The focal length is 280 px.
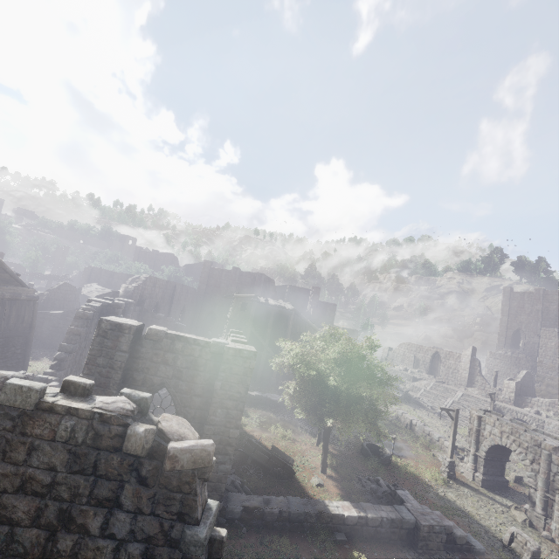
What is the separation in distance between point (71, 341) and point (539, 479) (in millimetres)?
29360

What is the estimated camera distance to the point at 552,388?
39938 millimetres

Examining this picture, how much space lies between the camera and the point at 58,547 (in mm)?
4250

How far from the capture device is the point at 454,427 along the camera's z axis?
2062 cm

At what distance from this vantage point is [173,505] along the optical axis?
4.49m

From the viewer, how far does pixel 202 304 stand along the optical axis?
1826 inches

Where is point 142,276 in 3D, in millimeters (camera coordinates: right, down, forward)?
(-14313, -320, 29266)

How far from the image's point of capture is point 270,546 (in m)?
10.0

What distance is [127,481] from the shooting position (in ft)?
14.6

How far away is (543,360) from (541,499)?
3442cm

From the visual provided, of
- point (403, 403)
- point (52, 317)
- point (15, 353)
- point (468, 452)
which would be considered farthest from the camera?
point (403, 403)

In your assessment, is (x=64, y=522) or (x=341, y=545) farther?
(x=341, y=545)

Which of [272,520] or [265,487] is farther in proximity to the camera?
[265,487]

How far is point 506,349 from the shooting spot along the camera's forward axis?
51688 millimetres

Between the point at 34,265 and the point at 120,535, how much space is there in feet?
212

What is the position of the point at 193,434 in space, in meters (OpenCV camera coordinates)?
(-1.52, 2.74, 4.94)

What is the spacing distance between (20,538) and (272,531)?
9.78 meters

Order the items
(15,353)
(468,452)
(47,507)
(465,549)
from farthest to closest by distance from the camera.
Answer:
1. (468,452)
2. (15,353)
3. (465,549)
4. (47,507)

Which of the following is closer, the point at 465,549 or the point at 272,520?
the point at 272,520

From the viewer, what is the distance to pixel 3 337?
58.0 feet

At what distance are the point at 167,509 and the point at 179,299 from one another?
119 ft

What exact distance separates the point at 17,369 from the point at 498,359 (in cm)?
6680

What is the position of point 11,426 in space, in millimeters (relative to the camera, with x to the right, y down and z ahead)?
(-4134, 2273, 4316)
